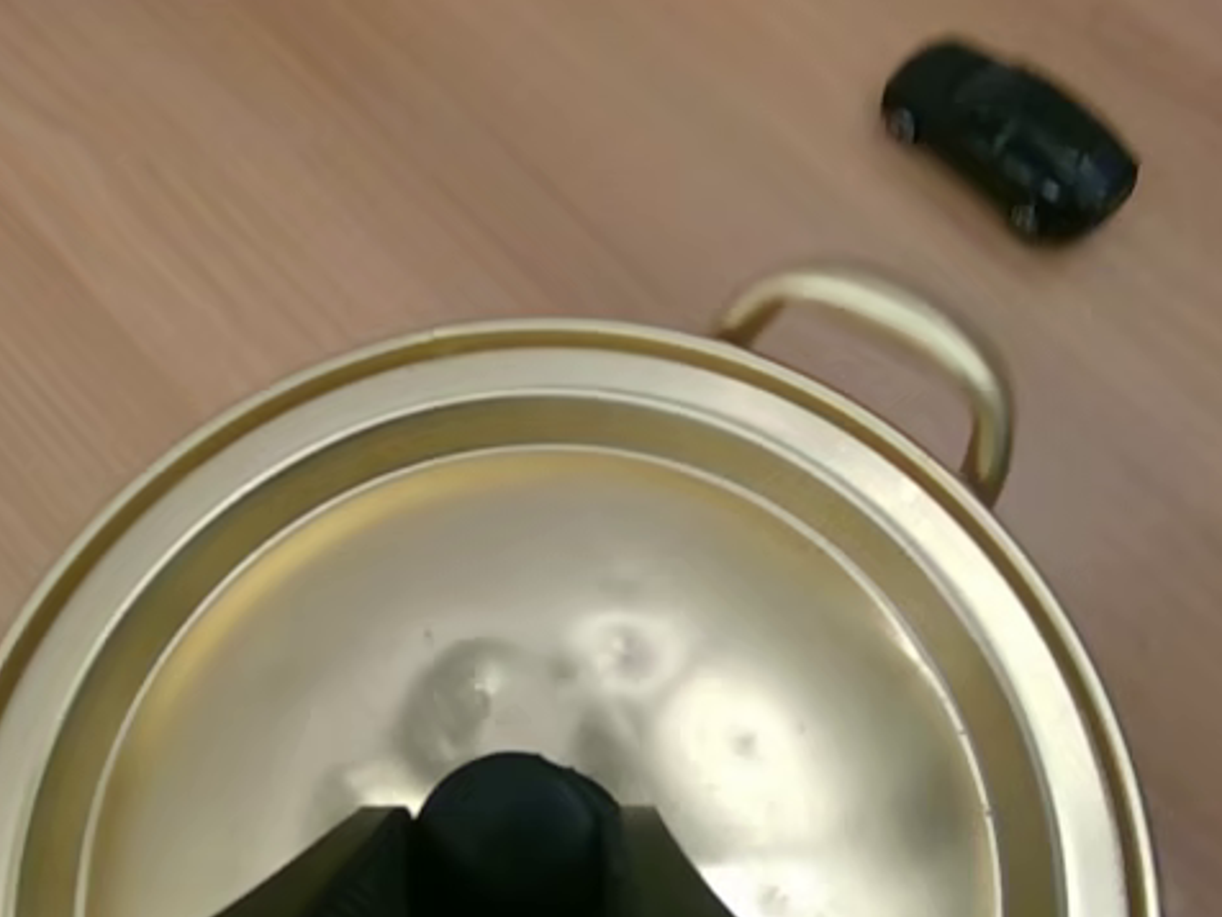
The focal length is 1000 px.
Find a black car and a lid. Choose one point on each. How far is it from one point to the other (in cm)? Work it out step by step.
Black car: at (999, 122), depth: about 24.3 cm
Lid: at (617, 550), depth: about 15.7 cm
Offset across the image: about 14.4 cm
Depth offset = 24.3 - 15.7 = 8.6 cm
Total distance = sqrt(offset across the image^2 + depth offset^2) = sqrt(14.4^2 + 8.6^2) = 16.8 cm
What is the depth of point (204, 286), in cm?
25.7
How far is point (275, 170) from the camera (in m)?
0.266
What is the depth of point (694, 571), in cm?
15.6
